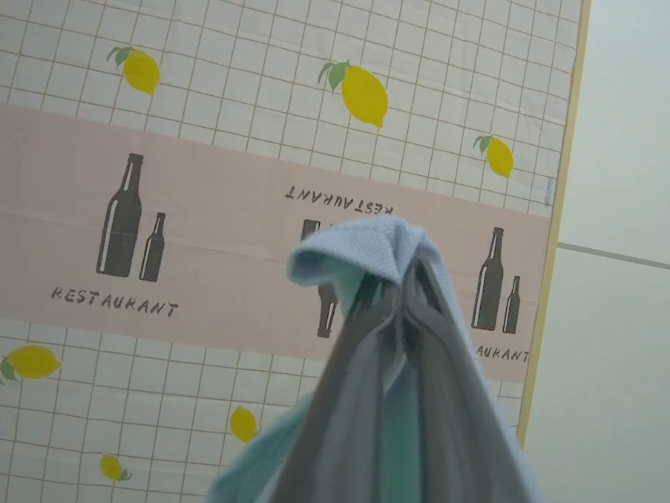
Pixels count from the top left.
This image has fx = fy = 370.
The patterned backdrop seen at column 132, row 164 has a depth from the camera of 24.0 inches.
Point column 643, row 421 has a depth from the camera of 31.1 inches.
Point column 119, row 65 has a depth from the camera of 23.6 inches.
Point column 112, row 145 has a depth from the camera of 23.9 inches.
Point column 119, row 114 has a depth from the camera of 23.8 inches.
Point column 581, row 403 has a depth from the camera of 30.9 inches.
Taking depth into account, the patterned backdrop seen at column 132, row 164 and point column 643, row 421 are 47.8 inches apart.
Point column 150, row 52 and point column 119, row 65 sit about 2.0 inches from each other.
